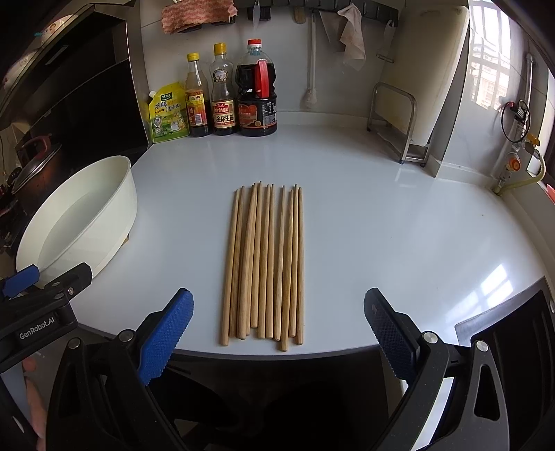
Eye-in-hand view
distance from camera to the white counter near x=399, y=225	287 mm
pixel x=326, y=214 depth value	302 mm
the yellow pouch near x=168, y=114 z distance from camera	493 mm
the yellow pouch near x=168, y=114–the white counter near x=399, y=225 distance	647 mm
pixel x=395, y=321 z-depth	75 mm
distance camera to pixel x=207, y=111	479 mm
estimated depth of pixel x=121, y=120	430 mm
